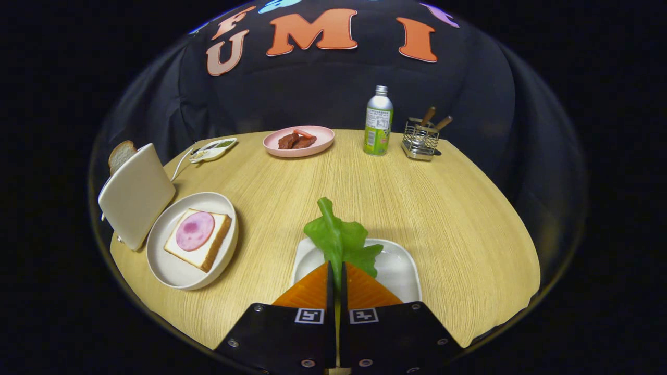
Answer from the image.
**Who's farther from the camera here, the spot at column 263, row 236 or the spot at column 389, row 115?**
The spot at column 389, row 115

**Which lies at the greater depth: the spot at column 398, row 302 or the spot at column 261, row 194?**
The spot at column 261, row 194

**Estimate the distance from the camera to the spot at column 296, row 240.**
21.7 cm

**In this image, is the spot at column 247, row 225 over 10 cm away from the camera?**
Yes

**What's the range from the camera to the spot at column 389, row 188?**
31.4 cm

